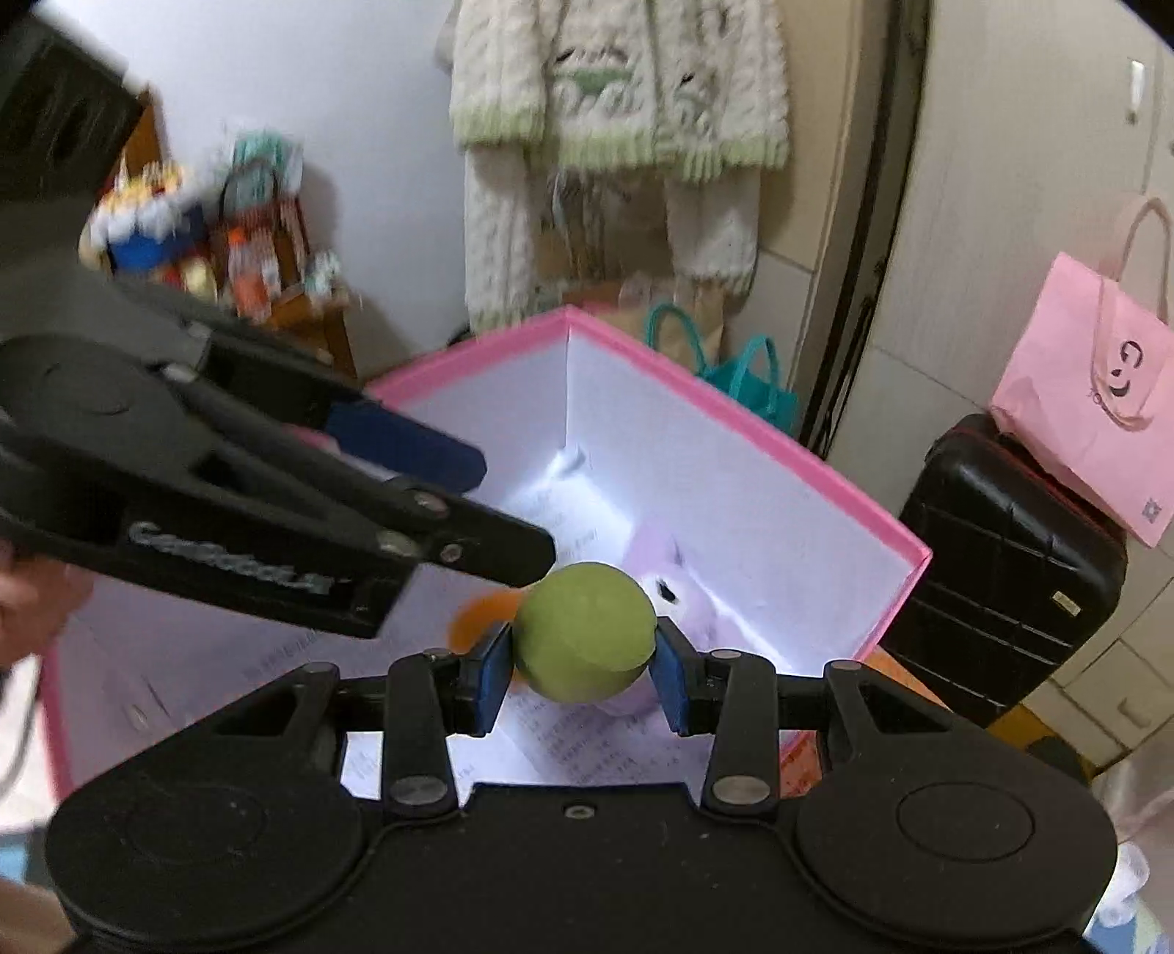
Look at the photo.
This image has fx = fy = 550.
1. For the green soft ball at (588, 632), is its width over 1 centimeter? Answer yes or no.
yes
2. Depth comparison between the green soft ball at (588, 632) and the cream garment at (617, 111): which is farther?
the cream garment
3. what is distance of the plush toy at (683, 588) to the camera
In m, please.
0.236 meters
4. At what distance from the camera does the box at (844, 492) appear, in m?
0.181 meters
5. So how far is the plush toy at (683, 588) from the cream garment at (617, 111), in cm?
71.2 centimeters
